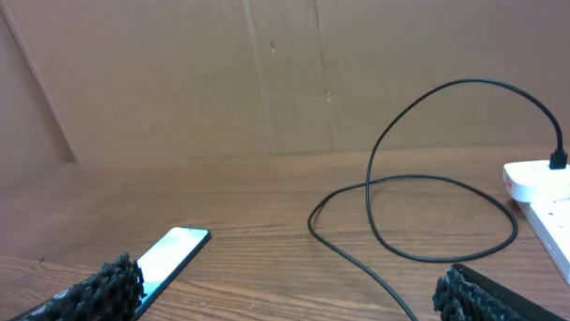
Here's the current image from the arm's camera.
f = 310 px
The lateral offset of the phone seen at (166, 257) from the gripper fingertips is 17.8 cm to the left.
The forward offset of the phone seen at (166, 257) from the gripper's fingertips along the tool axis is 25.0 cm.
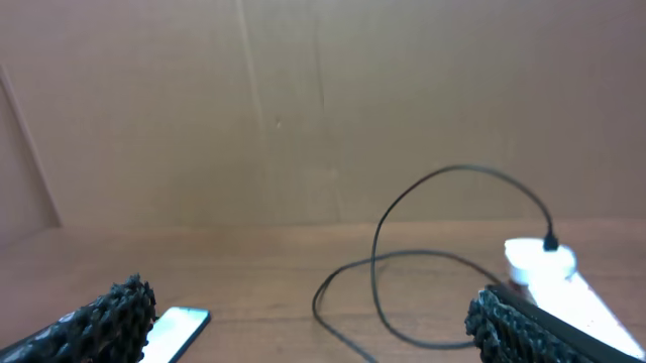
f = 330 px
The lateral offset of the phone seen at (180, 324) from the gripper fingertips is 19.5 cm to the left.
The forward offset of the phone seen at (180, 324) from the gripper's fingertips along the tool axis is 25.2 cm.
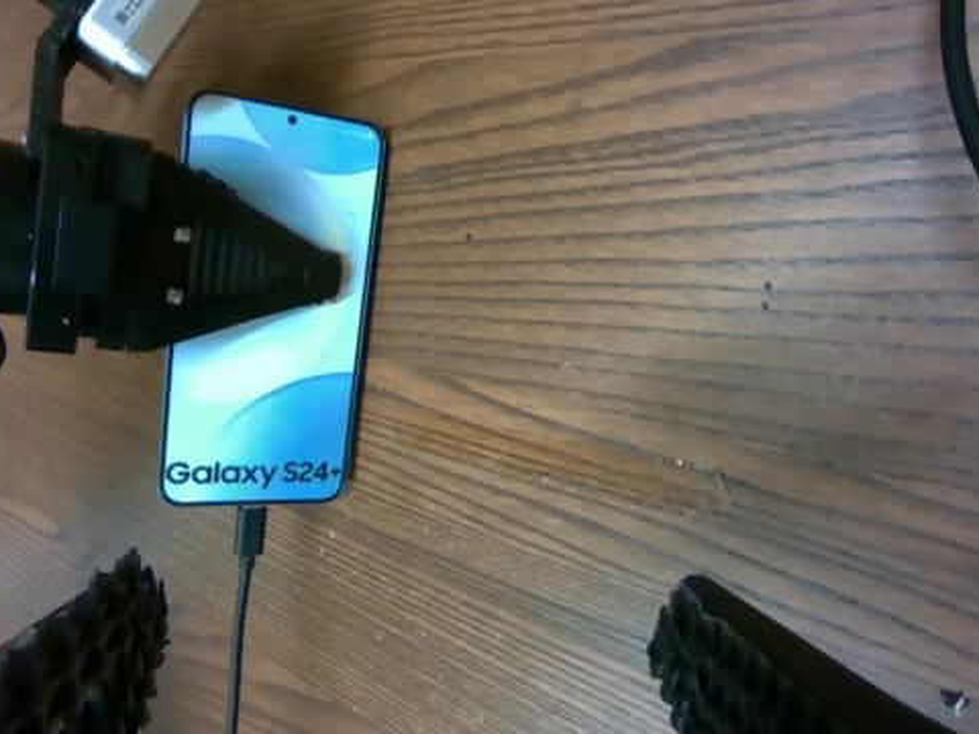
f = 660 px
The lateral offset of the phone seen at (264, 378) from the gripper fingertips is 6.7 cm to the left.
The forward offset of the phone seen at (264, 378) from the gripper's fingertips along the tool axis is 16.6 cm.
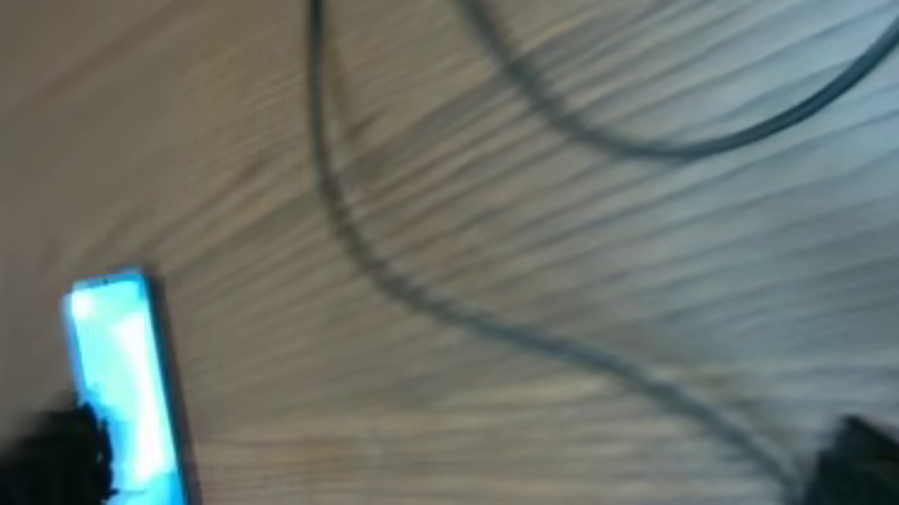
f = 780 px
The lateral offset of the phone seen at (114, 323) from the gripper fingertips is 19.7 cm to the left.
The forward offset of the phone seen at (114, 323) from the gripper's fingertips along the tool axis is 26.5 cm.
